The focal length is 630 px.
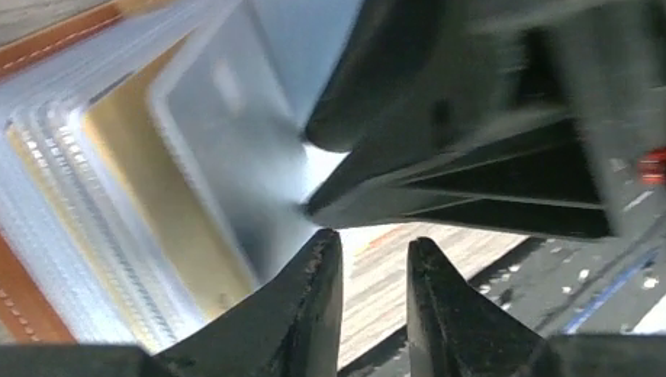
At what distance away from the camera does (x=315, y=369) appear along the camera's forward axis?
0.288ft

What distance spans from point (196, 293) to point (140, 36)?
0.060 metres

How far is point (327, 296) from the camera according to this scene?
106 mm

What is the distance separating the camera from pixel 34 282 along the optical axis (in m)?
0.150

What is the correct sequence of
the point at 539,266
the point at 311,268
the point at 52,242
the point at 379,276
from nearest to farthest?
the point at 311,268, the point at 52,242, the point at 379,276, the point at 539,266

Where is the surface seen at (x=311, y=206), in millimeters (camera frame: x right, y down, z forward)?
(-5, 5, 163)

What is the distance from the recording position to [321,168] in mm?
179

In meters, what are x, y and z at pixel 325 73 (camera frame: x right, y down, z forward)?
(-0.002, -0.033, 0.176)

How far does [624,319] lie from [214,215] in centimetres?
31.9

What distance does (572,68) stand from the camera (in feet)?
0.272

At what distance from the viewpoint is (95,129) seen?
0.124m

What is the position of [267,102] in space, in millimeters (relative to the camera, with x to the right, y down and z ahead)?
(-16, -22, 160)

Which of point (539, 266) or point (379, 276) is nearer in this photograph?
point (379, 276)

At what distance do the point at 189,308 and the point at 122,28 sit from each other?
0.221 feet

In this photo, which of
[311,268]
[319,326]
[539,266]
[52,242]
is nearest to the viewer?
[319,326]

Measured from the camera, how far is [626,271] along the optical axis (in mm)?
358

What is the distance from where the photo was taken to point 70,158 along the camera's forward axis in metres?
0.126

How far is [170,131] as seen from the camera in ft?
0.400

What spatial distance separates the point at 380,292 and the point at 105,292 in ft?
0.379

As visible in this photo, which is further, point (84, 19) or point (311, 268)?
point (84, 19)

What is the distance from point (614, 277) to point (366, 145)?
275 millimetres

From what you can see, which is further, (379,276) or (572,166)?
(379,276)

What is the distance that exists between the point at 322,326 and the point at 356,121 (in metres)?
0.079
